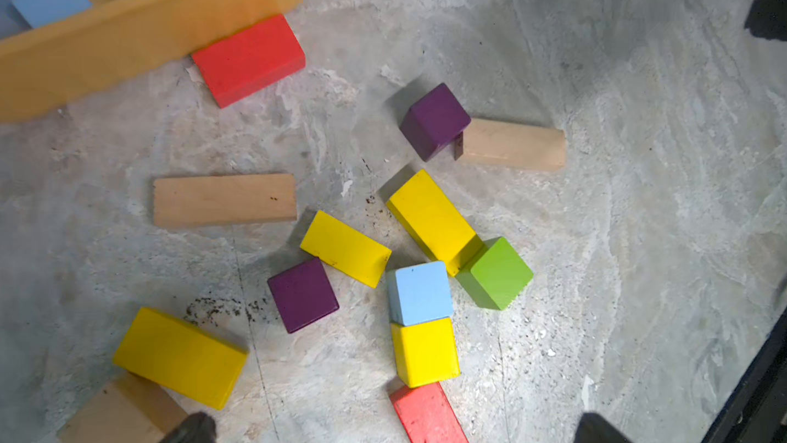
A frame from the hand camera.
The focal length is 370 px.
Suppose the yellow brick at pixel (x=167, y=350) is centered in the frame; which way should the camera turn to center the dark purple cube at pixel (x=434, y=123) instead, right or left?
right

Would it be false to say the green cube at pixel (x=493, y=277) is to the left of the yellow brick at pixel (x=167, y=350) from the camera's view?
yes

